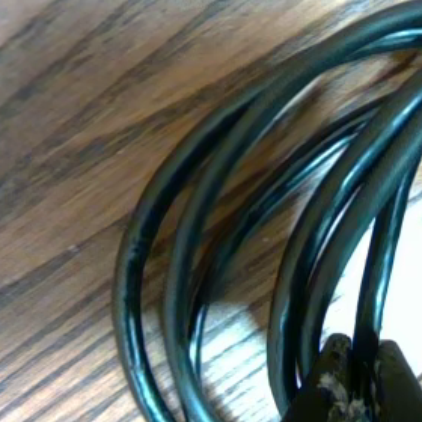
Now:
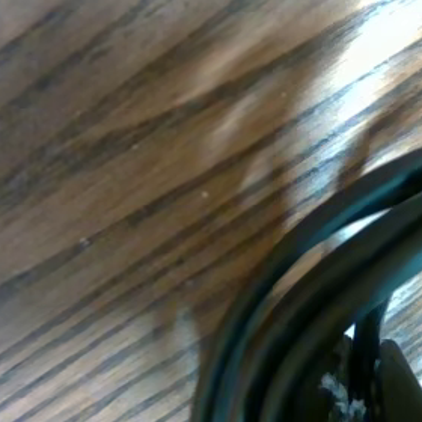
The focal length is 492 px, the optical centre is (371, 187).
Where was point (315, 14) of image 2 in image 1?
[291, 15]
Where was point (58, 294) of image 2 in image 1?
[49, 302]
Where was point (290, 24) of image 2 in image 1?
[267, 26]
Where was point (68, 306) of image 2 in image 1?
[60, 313]
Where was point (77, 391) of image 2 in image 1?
[73, 397]
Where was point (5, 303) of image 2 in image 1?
out of view
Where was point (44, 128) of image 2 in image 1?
[28, 138]
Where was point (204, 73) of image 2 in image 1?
[184, 77]
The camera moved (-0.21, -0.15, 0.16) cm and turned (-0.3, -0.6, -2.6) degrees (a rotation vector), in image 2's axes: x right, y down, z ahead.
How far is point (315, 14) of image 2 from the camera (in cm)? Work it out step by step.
Match in image 1: (291, 15)
Lens distortion: small
Without the rotation = (291, 15) rotated by (0.3, 0.6, 2.6) degrees = (304, 9)
Shift in x = 304 - 315 = -11 px
Pixels from centre = 304 - 371 = -67 px
Depth = (focal length · move right - pixels from centre · move ahead) / shift = (492 · (-0.21) - (-67) · 0.16) / (-11) = (-103.32 - (-10.72)) / (-11) = -92.6 / (-11) = 8.4 cm
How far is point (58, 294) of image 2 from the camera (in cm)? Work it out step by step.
Match in image 1: (49, 302)
Lens distortion: too large to triangulate
Depth ≈ 8.6 cm
